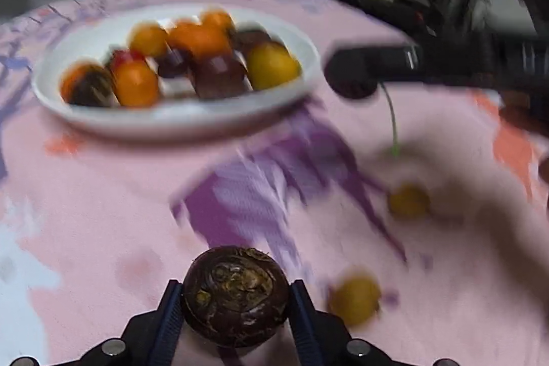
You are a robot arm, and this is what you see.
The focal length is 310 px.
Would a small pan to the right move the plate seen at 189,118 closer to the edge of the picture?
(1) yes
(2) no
1

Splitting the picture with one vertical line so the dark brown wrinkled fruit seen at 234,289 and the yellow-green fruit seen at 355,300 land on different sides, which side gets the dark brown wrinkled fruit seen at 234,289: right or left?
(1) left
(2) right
1

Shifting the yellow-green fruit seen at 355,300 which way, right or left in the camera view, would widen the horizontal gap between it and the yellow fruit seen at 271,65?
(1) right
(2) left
1

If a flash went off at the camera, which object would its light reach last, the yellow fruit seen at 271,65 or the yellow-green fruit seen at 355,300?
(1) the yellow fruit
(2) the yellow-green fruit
1

